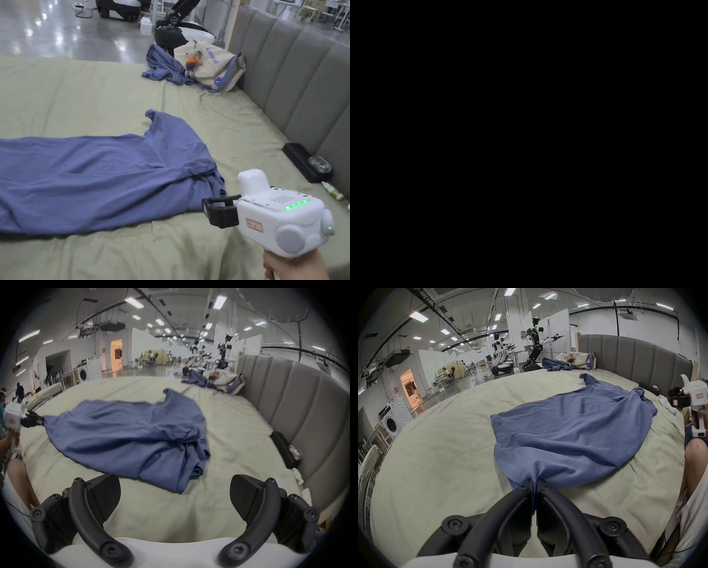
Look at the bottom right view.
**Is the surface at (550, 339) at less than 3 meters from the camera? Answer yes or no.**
Yes

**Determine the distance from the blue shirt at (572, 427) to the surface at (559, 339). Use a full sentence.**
Taking depth into account, the blue shirt at (572, 427) and the surface at (559, 339) are 3.278 meters apart.

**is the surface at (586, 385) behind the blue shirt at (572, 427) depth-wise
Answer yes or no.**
Yes

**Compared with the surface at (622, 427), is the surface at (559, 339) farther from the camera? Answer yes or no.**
Yes

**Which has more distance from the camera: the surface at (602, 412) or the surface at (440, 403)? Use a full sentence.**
Out of the surface at (440, 403) and the surface at (602, 412), the one further from the camera is the surface at (440, 403).

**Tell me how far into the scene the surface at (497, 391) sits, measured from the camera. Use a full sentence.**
In camera coordinates, the surface at (497, 391) has a depth of 0.577 meters.

